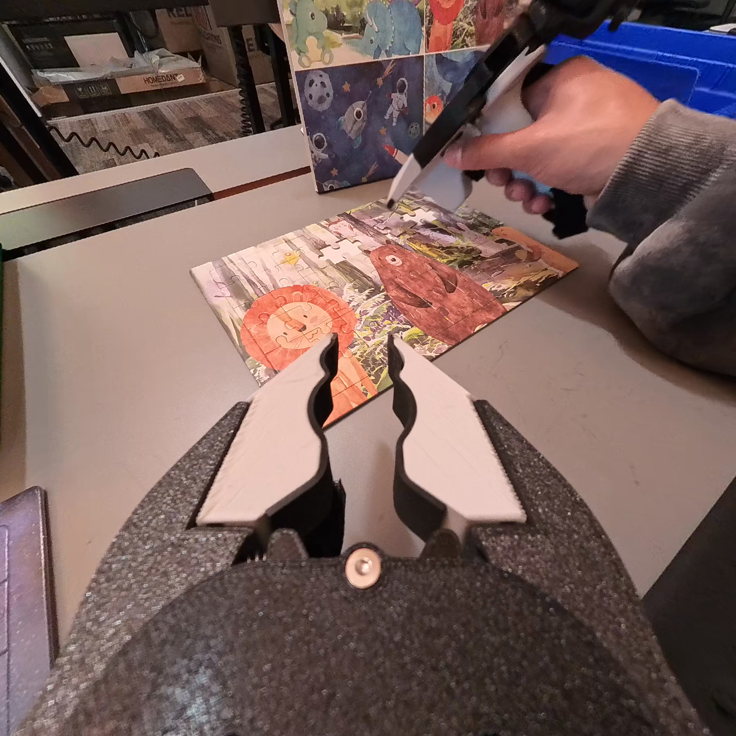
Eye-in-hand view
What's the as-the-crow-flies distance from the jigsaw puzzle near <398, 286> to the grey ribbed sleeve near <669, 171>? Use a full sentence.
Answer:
Going straight from the jigsaw puzzle near <398, 286> to the grey ribbed sleeve near <669, 171> covers 17.9 centimeters.
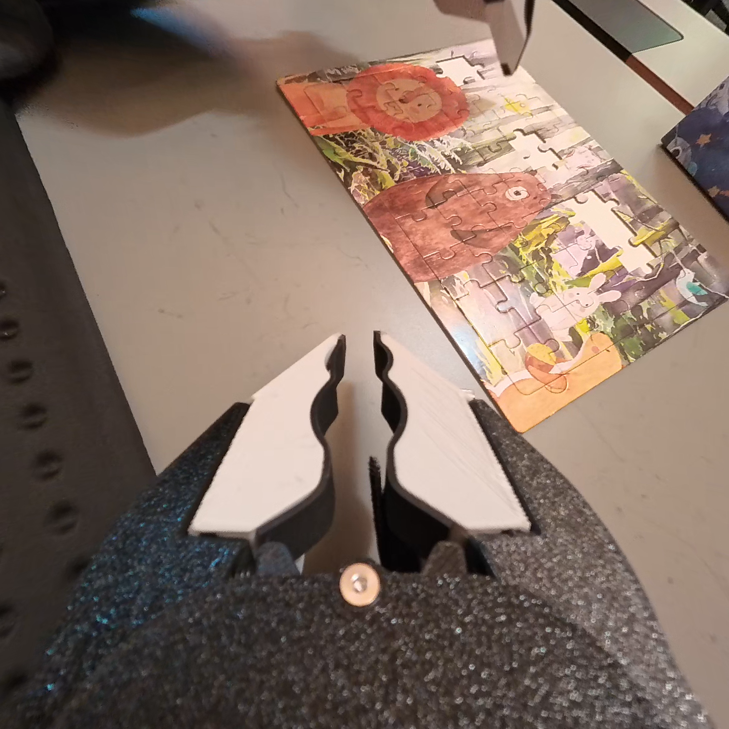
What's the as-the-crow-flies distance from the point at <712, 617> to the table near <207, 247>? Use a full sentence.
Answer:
Going straight from the point at <712, 617> to the table near <207, 247> covers 31.6 centimeters.
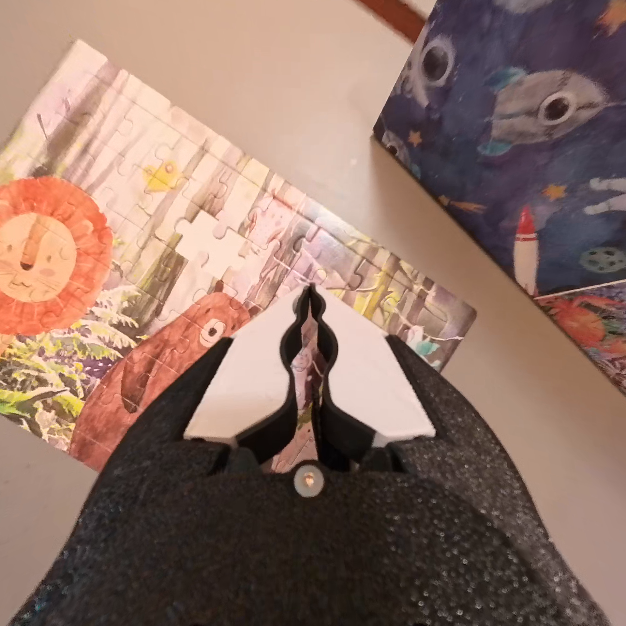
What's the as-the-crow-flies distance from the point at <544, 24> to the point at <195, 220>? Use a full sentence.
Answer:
Going straight from the point at <544, 24> to the point at <195, 220> covers 17.5 centimeters.
